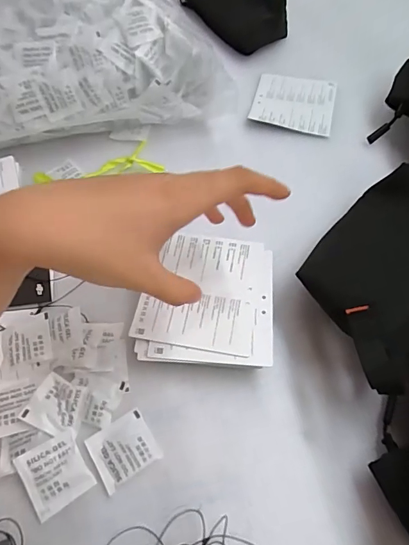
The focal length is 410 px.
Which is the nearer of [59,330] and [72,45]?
[59,330]

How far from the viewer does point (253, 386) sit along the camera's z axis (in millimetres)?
309

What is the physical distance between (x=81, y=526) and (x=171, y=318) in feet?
0.488

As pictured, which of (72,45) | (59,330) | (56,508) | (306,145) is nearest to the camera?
(56,508)

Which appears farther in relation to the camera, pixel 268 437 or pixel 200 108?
pixel 200 108

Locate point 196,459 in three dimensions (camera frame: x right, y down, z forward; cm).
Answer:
(-0.6, 12.9, 28.3)

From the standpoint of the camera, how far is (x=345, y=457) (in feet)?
0.921

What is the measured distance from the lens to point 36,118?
41.2 cm

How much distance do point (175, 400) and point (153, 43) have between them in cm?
36.1

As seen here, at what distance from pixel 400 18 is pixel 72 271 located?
876 mm

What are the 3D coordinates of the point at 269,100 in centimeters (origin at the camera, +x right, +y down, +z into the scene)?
(7.8, -20.7, 50.0)

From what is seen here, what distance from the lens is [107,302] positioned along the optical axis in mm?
343

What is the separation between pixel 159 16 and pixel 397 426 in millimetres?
452

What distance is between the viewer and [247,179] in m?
0.244

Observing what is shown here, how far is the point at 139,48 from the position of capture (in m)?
0.424

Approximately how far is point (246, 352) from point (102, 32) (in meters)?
0.354

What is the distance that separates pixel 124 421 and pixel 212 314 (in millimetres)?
101

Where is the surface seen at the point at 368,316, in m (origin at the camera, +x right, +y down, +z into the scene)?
(0.109, 0.029, 0.278)

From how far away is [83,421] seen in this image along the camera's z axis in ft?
0.954

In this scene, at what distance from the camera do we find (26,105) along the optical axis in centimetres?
40.5

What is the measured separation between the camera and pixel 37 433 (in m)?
0.279

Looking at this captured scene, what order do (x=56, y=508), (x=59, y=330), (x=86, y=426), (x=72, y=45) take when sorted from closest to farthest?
(x=56, y=508)
(x=86, y=426)
(x=59, y=330)
(x=72, y=45)

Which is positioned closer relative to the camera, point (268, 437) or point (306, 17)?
point (268, 437)
